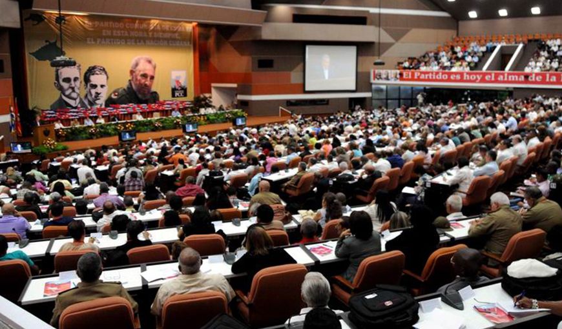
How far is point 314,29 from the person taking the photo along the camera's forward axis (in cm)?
2858

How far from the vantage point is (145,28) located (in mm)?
26375

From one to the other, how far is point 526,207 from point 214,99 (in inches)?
974

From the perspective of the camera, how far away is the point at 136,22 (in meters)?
26.0

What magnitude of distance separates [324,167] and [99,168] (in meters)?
5.75

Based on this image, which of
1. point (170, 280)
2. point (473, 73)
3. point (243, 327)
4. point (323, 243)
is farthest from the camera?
point (473, 73)

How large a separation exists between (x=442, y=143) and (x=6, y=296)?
395 inches

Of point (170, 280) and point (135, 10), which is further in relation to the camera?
point (135, 10)

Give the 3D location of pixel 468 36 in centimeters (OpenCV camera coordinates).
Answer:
(1183, -808, 3309)

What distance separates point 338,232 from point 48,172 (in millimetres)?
10585

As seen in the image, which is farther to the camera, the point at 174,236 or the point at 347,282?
the point at 174,236

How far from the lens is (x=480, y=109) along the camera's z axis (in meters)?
20.3

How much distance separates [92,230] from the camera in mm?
7418

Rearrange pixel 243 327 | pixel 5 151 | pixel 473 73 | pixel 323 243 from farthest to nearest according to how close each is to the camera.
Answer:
pixel 473 73 → pixel 5 151 → pixel 323 243 → pixel 243 327

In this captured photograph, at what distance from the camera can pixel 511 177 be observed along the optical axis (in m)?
10.8

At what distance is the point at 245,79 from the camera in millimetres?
28609

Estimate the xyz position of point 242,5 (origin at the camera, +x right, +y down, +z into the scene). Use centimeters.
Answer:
(-190, -788, 2597)

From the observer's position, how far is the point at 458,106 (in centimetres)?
2359

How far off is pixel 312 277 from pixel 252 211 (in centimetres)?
384

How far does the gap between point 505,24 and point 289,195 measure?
27.0 m

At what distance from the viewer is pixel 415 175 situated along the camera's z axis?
11.3m

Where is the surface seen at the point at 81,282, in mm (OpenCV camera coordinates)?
(-1667, 983, 4379)

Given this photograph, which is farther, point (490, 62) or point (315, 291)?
point (490, 62)
